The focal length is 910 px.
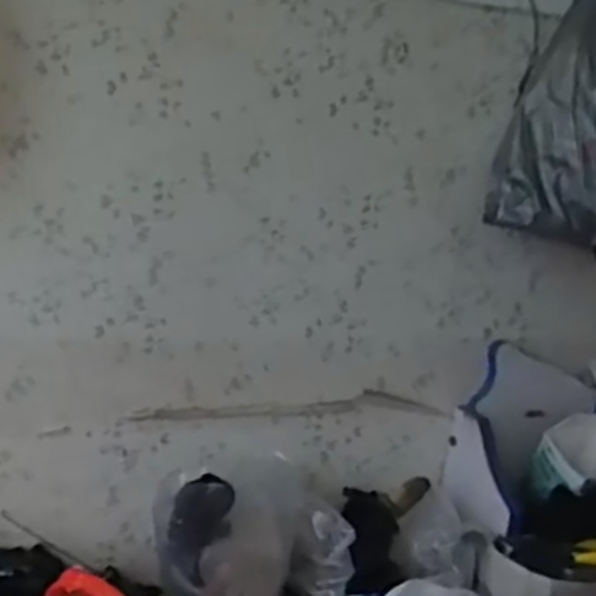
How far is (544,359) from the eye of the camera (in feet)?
3.60

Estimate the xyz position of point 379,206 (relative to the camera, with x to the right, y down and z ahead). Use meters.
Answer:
(0.084, -0.093, 0.968)

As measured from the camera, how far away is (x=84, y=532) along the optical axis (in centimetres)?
91.2

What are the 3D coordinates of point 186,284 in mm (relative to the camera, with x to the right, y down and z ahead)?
(-112, -12, 901)

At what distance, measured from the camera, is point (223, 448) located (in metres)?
0.95

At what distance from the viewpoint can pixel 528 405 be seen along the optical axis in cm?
108.7

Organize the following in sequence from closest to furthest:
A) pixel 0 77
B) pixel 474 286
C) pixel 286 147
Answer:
pixel 0 77
pixel 286 147
pixel 474 286

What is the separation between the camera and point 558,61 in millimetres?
941

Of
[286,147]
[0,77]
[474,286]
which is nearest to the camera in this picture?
[0,77]

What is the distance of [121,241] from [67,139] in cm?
10.5

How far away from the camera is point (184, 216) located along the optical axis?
884mm

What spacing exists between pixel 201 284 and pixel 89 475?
0.739ft

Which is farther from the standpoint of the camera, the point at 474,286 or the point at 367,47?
the point at 474,286

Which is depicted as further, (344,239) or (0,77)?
(344,239)

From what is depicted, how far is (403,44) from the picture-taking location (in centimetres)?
94.3

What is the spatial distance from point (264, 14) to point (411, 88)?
0.556ft

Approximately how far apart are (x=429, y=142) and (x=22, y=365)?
0.47 metres

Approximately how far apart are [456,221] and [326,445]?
0.923 ft

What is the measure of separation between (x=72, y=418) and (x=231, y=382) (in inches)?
6.59

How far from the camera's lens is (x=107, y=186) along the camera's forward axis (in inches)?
33.58

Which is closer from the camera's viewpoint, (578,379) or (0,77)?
(0,77)

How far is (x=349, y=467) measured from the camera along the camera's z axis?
3.349 ft

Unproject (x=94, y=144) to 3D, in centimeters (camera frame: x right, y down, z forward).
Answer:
(-18.8, -13.9, 84.1)
